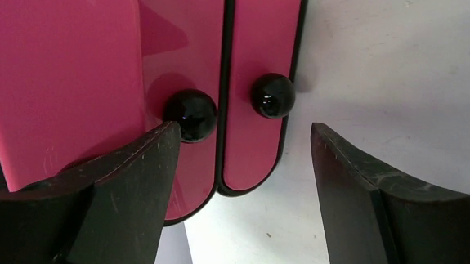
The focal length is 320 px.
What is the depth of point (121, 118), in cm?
14.3
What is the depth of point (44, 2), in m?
0.11
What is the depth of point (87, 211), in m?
0.07
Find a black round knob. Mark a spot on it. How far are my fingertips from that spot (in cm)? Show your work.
Where the fingertips would meet: at (243, 129), depth ≈ 14.9 cm
Black round knob: at (191, 108), depth ≈ 17.9 cm
Forward = object depth - fingertip depth = 17.9 - 14.9 = 3.0 cm
Right of the fingertips ≈ -3.0 cm
Down from the fingertips ≈ -0.8 cm
Straight-line distance = √(forward² + right² + down²) = √(3.0² + (-3.0)² + (-0.8)²) = 4.3 cm
